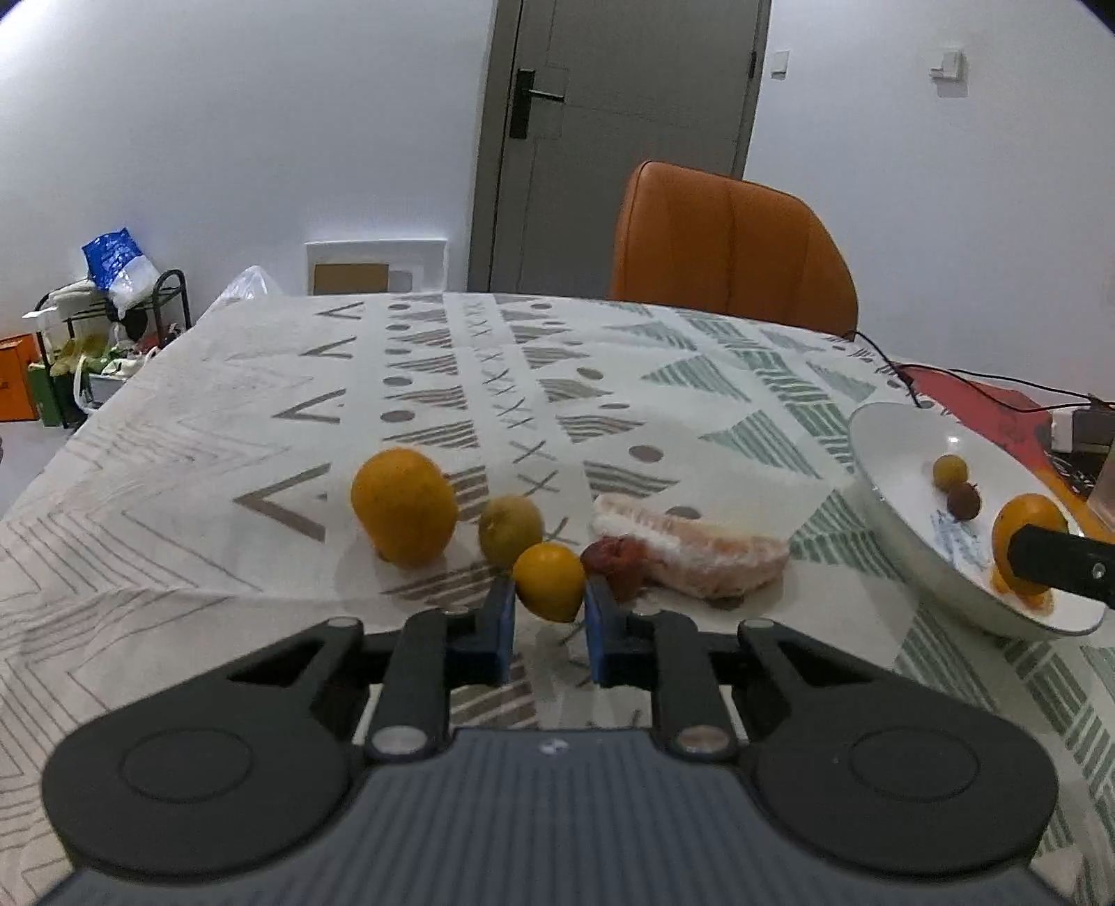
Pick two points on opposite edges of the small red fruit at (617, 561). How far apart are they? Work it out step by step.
Actual size ≈ 2.4 cm
Edges: (595, 541), (644, 584)
Size in pixels = sqrt((644 - 595)^2 + (584 - 541)^2) = 65 px
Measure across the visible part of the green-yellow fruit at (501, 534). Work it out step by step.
Actual size ≈ 2.4 cm
Edges: (477, 534), (544, 534)
Size in pixels = 544 - 477 = 67 px
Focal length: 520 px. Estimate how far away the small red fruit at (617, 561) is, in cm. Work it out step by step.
Distance from the camera = focal length * actual size / size in pixels = 520 * 2.4 / 65 = 19.2 cm
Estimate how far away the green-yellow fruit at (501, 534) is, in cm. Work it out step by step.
Distance from the camera = focal length * actual size / size in pixels = 520 * 2.4 / 67 = 18.6 cm
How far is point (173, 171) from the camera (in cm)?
111.2
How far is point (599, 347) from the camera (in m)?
0.370
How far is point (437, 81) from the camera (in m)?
1.174
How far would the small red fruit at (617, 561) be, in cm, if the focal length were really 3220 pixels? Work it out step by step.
Distance from the camera = focal length * actual size / size in pixels = 3220 * 2.4 / 65 = 118.9 cm
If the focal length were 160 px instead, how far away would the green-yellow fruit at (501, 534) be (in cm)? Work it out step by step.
Distance from the camera = focal length * actual size / size in pixels = 160 * 2.4 / 67 = 5.7 cm
